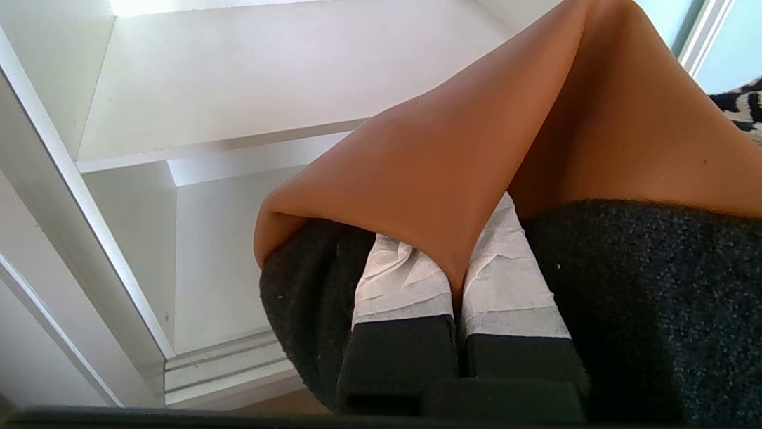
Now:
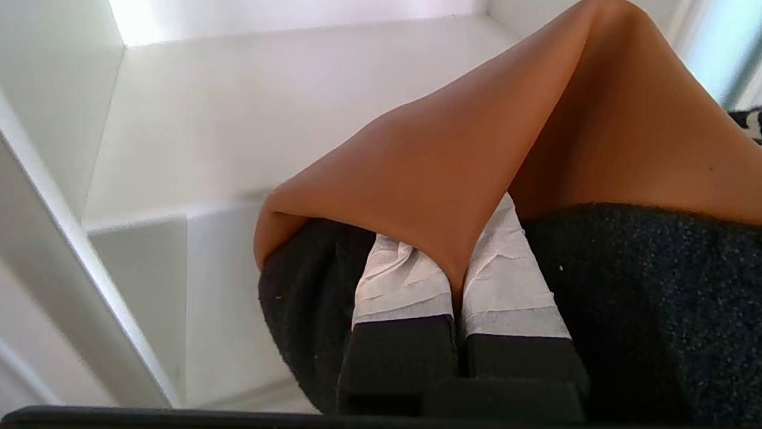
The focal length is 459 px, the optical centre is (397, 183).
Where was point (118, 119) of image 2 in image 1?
[111, 78]
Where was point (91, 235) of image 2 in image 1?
[84, 173]
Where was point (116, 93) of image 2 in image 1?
[109, 56]
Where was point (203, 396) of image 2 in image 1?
[190, 343]
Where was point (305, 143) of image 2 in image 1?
[283, 101]
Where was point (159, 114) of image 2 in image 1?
[149, 75]
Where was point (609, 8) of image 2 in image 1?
moved
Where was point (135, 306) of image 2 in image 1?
[126, 249]
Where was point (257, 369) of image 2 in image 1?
[241, 320]
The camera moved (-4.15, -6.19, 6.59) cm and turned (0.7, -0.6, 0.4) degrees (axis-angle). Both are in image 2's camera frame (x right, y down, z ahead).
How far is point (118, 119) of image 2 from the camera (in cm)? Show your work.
Match in image 1: (111, 78)
Lens distortion: small
Corrected for the turn = (111, 78) rotated by (-0.7, 0.6, -0.4) degrees = (118, 87)
Parallax in y = 87 - 119 = -32 px
Pixels from centre = 87 - 183 = -96 px
Depth = (focal length · move down - pixels from centre · move ahead) / parallax = (459 · (-6.19) - (-96) · 6.59) / (-32) = (-2841.21 - (-632.64)) / (-32) = -2208.57 / (-32) = 69.0 cm
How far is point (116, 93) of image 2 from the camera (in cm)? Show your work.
Match in image 1: (109, 56)
Lens distortion: small
Corrected for the turn = (109, 56) rotated by (-0.7, 0.6, -0.4) degrees = (116, 65)
Parallax in y = 65 - 93 = -28 px
Pixels from centre = 65 - 183 = -118 px
Depth = (focal length · move down - pixels from centre · move ahead) / parallax = (459 · (-6.19) - (-118) · 6.59) / (-28) = (-2841.21 - (-777.62)) / (-28) = -2063.59 / (-28) = 73.7 cm
